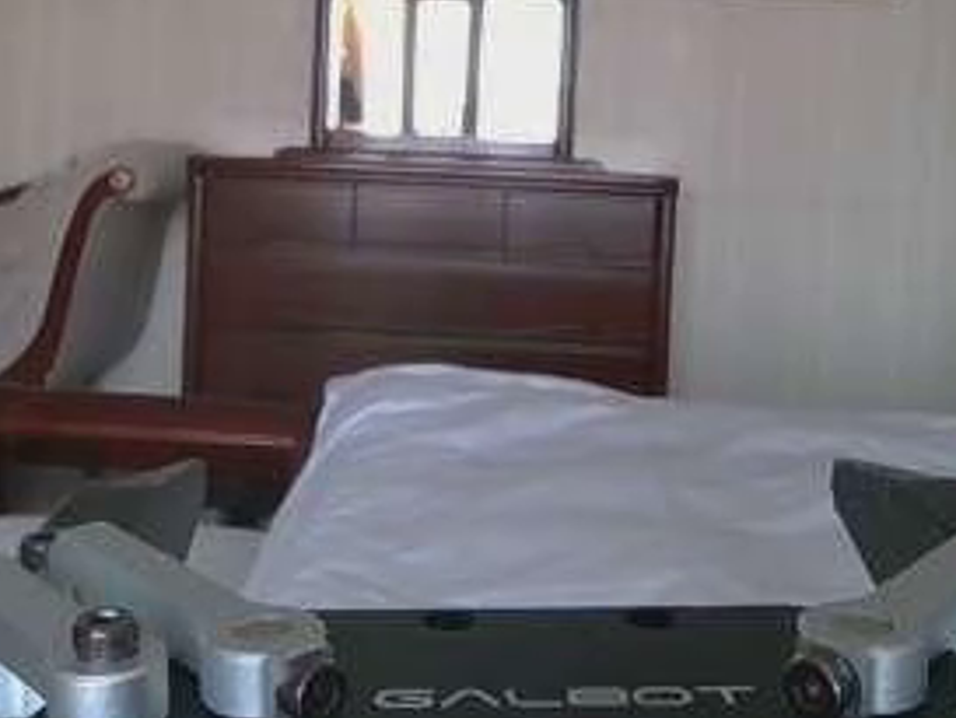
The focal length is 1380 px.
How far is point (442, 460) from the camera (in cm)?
137.4
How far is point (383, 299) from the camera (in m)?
3.286
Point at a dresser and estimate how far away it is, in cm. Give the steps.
Position in the image: (337, 260)
Edge pixels: (187, 280), (670, 280)
Size in the image = 670 − 187 = 483 px
Real size ≈ 114.8 cm
Distance = focal length × real size / size in the image = 1380 × 114.8 / 483 = 328.0 cm
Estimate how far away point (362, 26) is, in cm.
371.8
